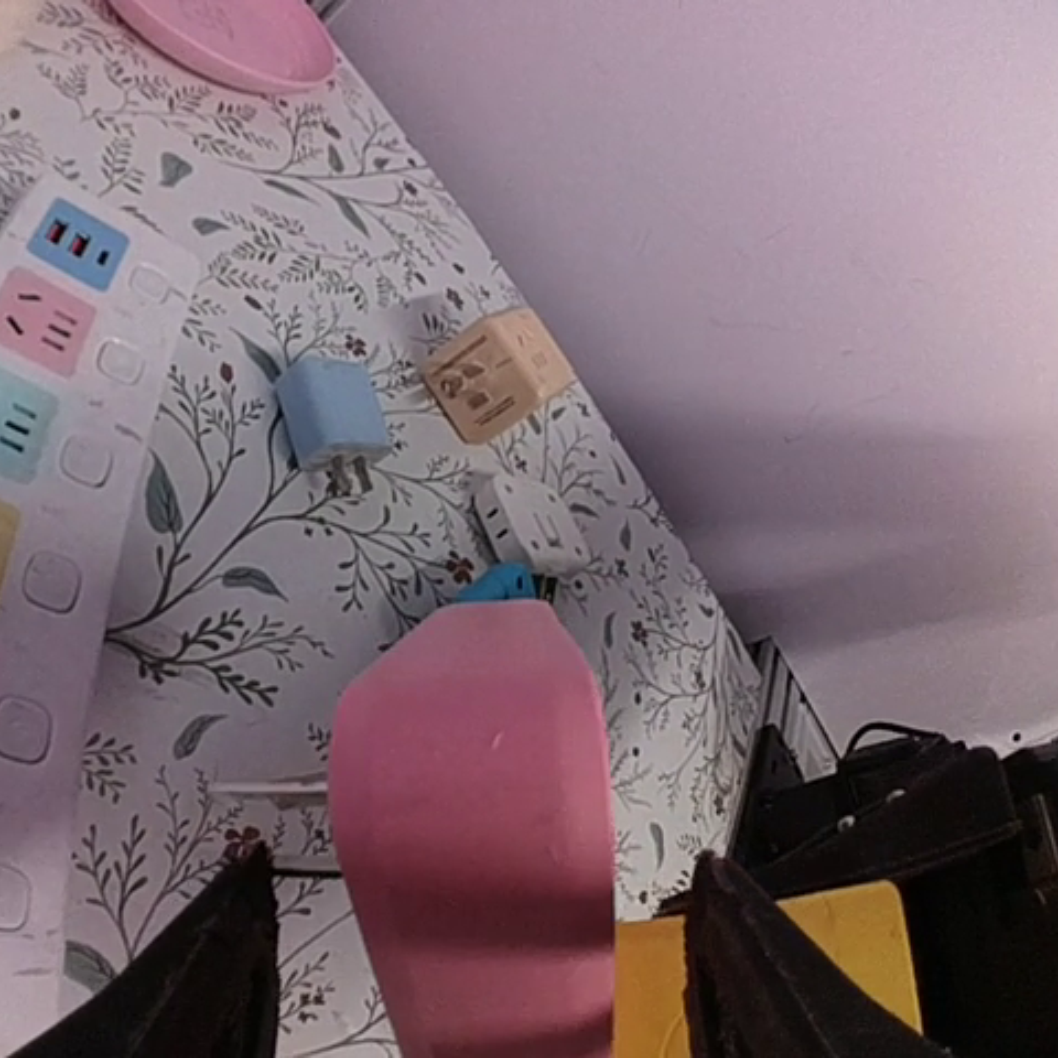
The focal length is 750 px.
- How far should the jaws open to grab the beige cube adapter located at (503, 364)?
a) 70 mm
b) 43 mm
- a) 70 mm
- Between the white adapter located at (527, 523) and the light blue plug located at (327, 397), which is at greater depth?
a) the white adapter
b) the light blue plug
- a) the white adapter
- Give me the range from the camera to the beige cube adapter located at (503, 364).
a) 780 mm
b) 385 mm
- b) 385 mm
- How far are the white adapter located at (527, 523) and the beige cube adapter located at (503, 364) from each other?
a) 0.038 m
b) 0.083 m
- b) 0.083 m
